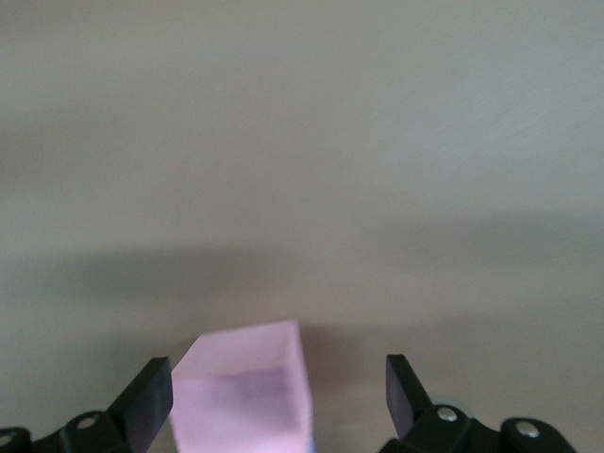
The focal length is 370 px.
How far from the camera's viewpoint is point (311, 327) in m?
0.23

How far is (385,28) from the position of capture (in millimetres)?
208

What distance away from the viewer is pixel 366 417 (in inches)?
9.11

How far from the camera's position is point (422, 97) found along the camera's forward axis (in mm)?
211

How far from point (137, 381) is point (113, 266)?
4.85 inches

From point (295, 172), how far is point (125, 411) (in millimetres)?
148

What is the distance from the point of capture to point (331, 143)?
0.22m

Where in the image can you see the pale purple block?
(241, 387)

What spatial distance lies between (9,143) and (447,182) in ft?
0.88

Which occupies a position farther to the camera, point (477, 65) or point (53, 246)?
point (53, 246)

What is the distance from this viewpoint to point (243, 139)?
21.7 cm

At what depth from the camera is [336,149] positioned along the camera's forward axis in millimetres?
216

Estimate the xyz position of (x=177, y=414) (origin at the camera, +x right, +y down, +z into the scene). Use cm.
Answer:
(-5.6, 8.2, 16.0)

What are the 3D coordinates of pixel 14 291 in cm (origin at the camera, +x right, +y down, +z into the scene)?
(-18.7, 4.1, 23.4)

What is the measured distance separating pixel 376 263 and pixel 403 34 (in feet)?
0.44

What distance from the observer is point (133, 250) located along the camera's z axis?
227 millimetres

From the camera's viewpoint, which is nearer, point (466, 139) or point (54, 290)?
point (466, 139)
